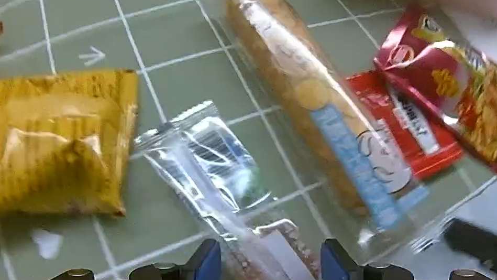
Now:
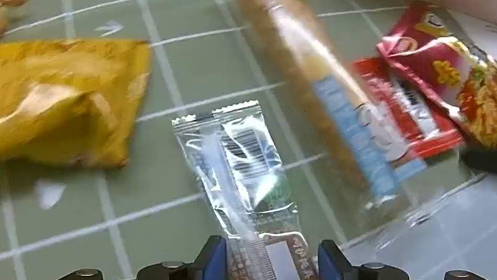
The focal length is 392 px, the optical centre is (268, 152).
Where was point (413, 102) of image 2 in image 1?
[412, 116]
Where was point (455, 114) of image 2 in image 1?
[455, 125]
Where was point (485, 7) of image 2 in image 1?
[480, 3]
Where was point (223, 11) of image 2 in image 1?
[211, 26]
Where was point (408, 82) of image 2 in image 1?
[406, 95]
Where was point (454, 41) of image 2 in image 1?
[452, 46]
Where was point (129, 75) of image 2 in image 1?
[117, 112]
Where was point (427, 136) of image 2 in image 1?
[427, 152]
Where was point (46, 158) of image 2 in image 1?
[41, 208]
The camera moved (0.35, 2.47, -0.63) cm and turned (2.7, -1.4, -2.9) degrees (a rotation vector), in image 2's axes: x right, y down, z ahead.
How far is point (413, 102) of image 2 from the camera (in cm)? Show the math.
Same point in image 1: (412, 116)
Lens distortion: too large to triangulate
Depth by eye ≈ 23.1 cm
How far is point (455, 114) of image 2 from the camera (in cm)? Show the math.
Same point in image 1: (455, 125)
Lens distortion: too large to triangulate
Depth by eye ≈ 23.2 cm
